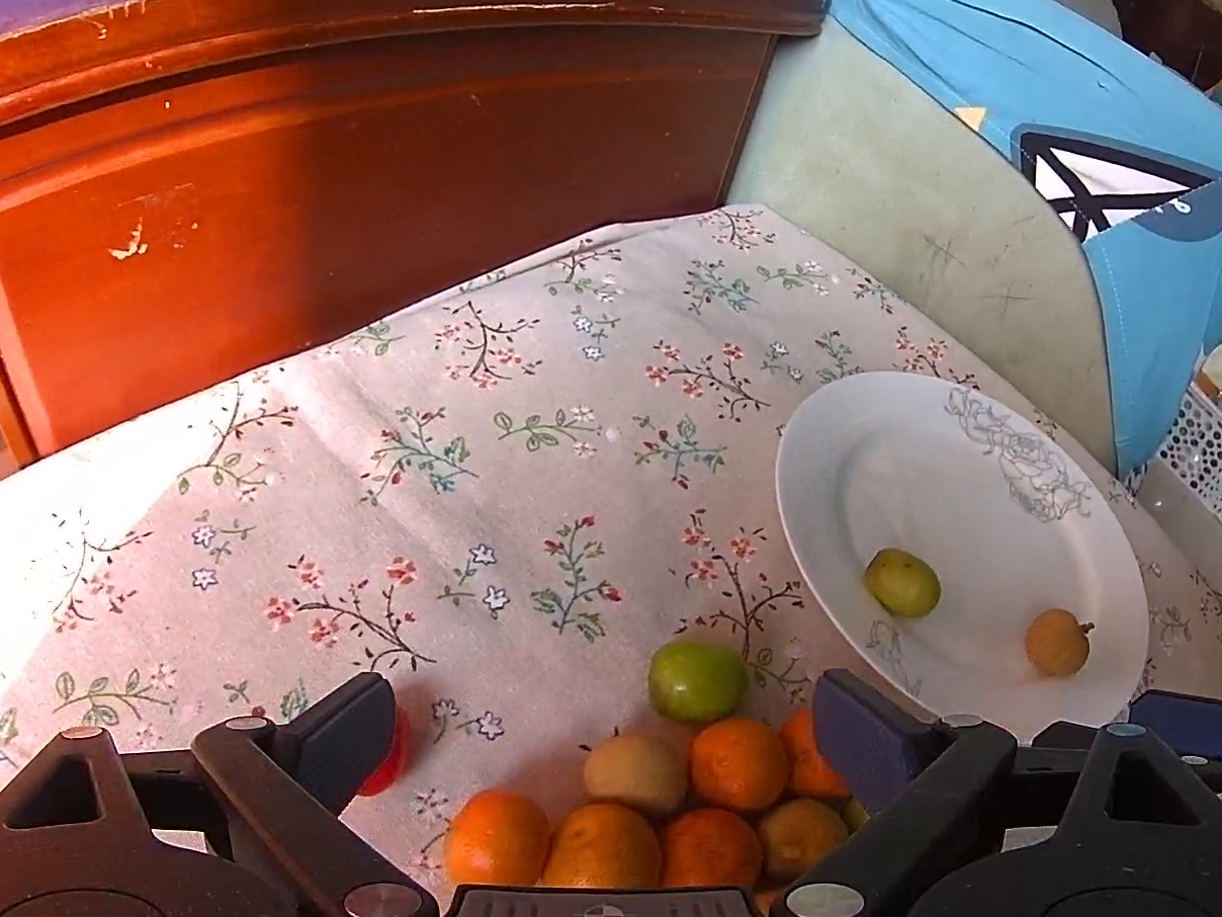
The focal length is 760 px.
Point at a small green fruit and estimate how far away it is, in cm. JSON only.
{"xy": [901, 581], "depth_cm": 27.0}
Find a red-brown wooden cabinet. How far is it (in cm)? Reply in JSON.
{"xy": [363, 136], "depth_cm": 26.9}
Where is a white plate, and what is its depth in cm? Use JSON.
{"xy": [1102, 530], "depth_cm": 32.8}
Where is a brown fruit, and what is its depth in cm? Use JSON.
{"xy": [1058, 642], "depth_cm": 26.1}
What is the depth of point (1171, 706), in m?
0.177
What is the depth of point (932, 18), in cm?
33.7
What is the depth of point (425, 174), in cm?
30.8
